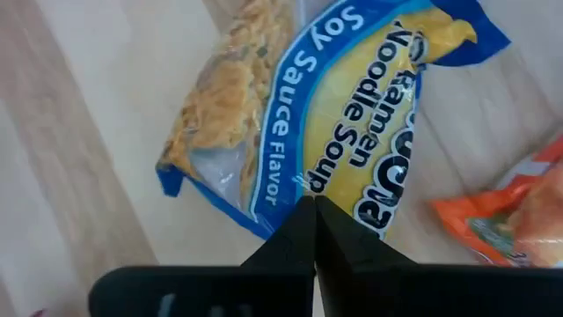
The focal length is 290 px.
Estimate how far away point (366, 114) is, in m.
0.111
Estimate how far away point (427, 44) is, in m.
0.114
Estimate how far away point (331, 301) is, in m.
0.076
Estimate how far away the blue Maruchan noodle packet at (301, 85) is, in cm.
12.2
